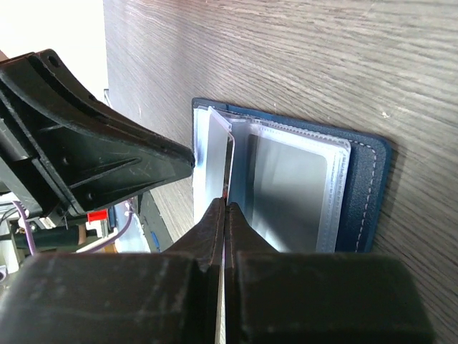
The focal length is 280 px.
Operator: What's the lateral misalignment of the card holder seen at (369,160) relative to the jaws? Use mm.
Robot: 48 millimetres to the right
